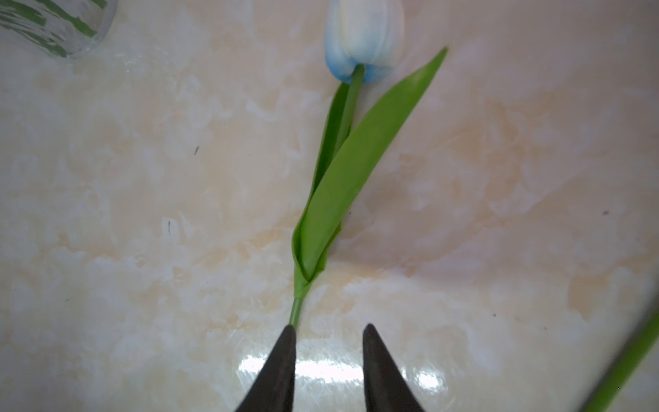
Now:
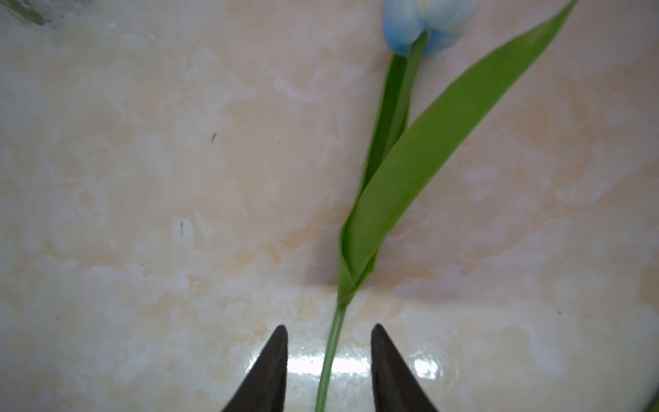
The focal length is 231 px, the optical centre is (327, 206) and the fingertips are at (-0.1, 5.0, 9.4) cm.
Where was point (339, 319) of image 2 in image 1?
[295, 312]
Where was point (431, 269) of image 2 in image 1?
[378, 270]
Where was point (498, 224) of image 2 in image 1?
[438, 231]
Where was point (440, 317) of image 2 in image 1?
[386, 314]
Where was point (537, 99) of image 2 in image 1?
[470, 121]
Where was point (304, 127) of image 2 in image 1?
[271, 143]
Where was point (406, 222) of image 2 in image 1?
[356, 228]
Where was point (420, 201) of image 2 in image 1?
[368, 209]
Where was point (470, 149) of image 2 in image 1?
[412, 164]
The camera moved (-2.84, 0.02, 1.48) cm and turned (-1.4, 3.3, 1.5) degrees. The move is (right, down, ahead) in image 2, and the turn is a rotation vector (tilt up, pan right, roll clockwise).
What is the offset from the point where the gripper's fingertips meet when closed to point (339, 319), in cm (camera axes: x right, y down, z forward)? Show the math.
Same point in image 1: (295, 312)
Lens distortion: small
With the camera's turn undone = (295, 312) rotated by (1.4, -3.3, -1.5) degrees = (284, 307)
Shift in x = 284 - 339 = -55 px
Pixels from centre = 284 - 327 = -43 px
Depth = (focal length * move right - pixels from centre * move ahead) / shift = (231 * (-2.84) - (-43) * 1.48) / (-55) = (-656.04 - (-63.64)) / (-55) = -592.4 / (-55) = 10.8 cm
Right of the camera ~ 0.5 cm
Down from the camera ~ 4.9 cm
Offset = (right, down, depth) - fingertips = (0.5, 4.9, 10.8) - (-0.1, 5.0, 9.4) = (0.6, -0.1, 1.4) cm
Would closing now pinch that exact spot? maybe
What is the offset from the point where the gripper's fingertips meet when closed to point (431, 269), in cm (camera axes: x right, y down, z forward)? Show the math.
Same point in image 1: (378, 270)
Lens distortion: small
With the camera's turn undone = (378, 270) rotated by (1.4, -3.3, -1.5) degrees = (365, 262)
Shift in x = 365 - 431 = -66 px
Pixels from centre = 365 - 327 = 38 px
Depth = (focal length * move right - pixels from centre * move ahead) / shift = (231 * (-2.84) - 38 * 1.48) / (-66) = (-656.04 - 56.24) / (-66) = -712.28 / (-66) = 10.8 cm
Right of the camera ~ 4.9 cm
Down from the camera ~ 2.7 cm
Offset = (right, down, depth) - fingertips = (4.9, 2.7, 10.8) - (-0.1, 5.0, 9.4) = (5.0, -2.3, 1.4) cm
Would closing now pinch that exact spot? no
